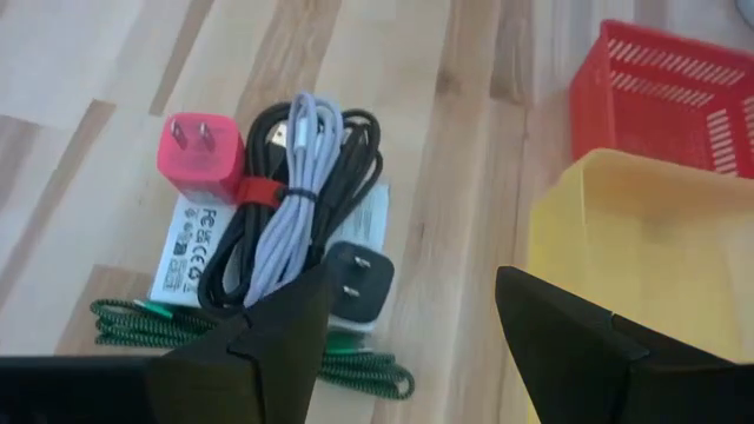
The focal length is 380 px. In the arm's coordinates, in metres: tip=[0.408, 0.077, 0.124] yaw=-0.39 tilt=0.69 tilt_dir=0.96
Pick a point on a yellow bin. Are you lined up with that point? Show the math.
Yellow bin: at (642, 229)
Spot straight below the gripper: (376, 301)
Offset right in the picture: about 0.220 m
Offset up in the picture: about 0.064 m
Picture right, in the arm's axes = (cos(yaw), sin(yaw)) = (cos(-0.39), sin(-0.39)) = (0.925, -0.380)
Picture up, in the arm's axes = (-sin(yaw), cos(yaw)) = (0.380, 0.925)
Move = offset right * picture right + offset up * picture up = 0.220 * (0.925, -0.380) + 0.064 * (0.380, 0.925) = (0.228, -0.024) m
New position = tip + move = (0.408, 0.077) + (0.228, -0.024) = (0.636, 0.053) m
Length of the move = sqrt(0.228^2 + (-0.024)^2) = 0.229 m
Lined up (within 0.02 m)? 0.229 >= 0.02, so no
